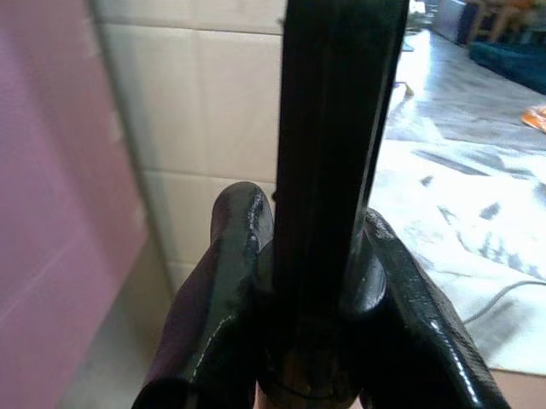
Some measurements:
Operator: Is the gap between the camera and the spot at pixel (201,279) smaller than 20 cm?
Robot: yes
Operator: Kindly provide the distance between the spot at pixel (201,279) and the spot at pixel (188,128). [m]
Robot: 0.526 m
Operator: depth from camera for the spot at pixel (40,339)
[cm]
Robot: 31.3 cm
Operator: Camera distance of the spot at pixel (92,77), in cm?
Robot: 38.0 cm
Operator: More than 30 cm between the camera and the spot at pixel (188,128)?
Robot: yes
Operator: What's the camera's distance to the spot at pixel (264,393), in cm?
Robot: 7.1 cm
